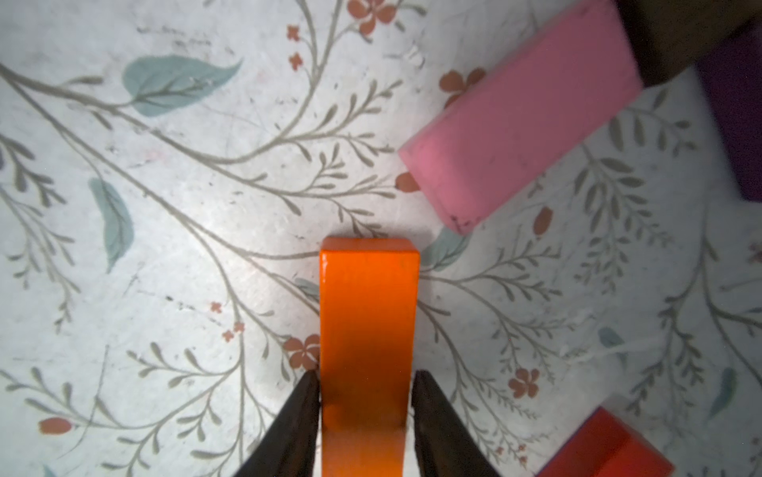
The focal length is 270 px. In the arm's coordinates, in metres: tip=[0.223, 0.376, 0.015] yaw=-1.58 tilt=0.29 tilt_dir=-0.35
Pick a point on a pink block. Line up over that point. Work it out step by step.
Pink block: pixel (524, 115)
Spot straight below the gripper: (371, 386)
Gap right in the picture ≈ 0.038 m
Gap up in the picture ≈ 0.083 m
Picture right, in the arm's axes = (cos(yaw), sin(yaw)) = (cos(-1.58), sin(-1.58)) = (-0.009, -1.000)
Picture up, in the arm's axes = (-sin(yaw), cos(yaw)) = (1.000, -0.009)
Move = gap right × picture right + gap up × picture up = 0.038 × (-0.009, -1.000) + 0.083 × (1.000, -0.009) = (0.083, -0.039) m
Goal = tip + move = (0.223, 0.376) + (0.083, -0.039) = (0.306, 0.337) m
Length of the move = √(0.083² + (-0.039)²) = 0.092 m
Lined up before the move (within 0.02 m)? 0.092 ≥ 0.02, so no
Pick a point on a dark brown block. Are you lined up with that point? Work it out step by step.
Dark brown block: pixel (681, 33)
Spot straight below the gripper: (371, 386)
Gap right in the picture ≈ 0.080 m
Gap up in the picture ≈ 0.103 m
Picture right, in the arm's axes = (cos(yaw), sin(yaw)) = (cos(-1.58), sin(-1.58)) = (-0.009, -1.000)
Picture up, in the arm's axes = (-sin(yaw), cos(yaw)) = (1.000, -0.009)
Move = gap right × picture right + gap up × picture up = 0.080 × (-0.009, -1.000) + 0.103 × (1.000, -0.009) = (0.102, -0.081) m
Goal = tip + move = (0.223, 0.376) + (0.102, -0.081) = (0.325, 0.295) m
Length of the move = √(0.102² + (-0.081)²) = 0.130 m
Lined up (within 0.02 m)? 0.130 ≥ 0.02, so no
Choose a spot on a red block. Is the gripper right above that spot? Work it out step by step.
Red block: pixel (605, 445)
Spot straight below the gripper: (371, 386)
Gap right in the picture ≈ 0.095 m
Gap up in the picture ≈ -0.030 m
Picture right, in the arm's axes = (cos(yaw), sin(yaw)) = (cos(-1.58), sin(-1.58)) = (-0.009, -1.000)
Picture up, in the arm's axes = (-sin(yaw), cos(yaw)) = (1.000, -0.009)
Move = gap right × picture right + gap up × picture up = 0.095 × (-0.009, -1.000) + (-0.030) × (1.000, -0.009) = (-0.031, -0.095) m
Goal = tip + move = (0.223, 0.376) + (-0.031, -0.095) = (0.192, 0.281) m
Length of the move = √((-0.031)² + (-0.095)²) = 0.100 m
Lined up (within 0.02 m)? 0.100 ≥ 0.02, so no
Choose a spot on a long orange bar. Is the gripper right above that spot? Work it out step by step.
Long orange bar: pixel (368, 310)
Spot straight below the gripper: (371, 386)
Gap right in the picture ≈ -0.002 m
Gap up in the picture ≈ 0.032 m
Picture right, in the arm's axes = (cos(yaw), sin(yaw)) = (cos(-1.58), sin(-1.58)) = (-0.009, -1.000)
Picture up, in the arm's axes = (-sin(yaw), cos(yaw)) = (1.000, -0.009)
Move = gap right × picture right + gap up × picture up = -0.002 × (-0.009, -1.000) + 0.032 × (1.000, -0.009) = (0.032, 0.002) m
Goal = tip + move = (0.223, 0.376) + (0.032, 0.002) = (0.255, 0.378) m
Length of the move = √(0.032² + 0.002²) = 0.032 m
Lined up (within 0.02 m)? 0.032 ≥ 0.02, so no
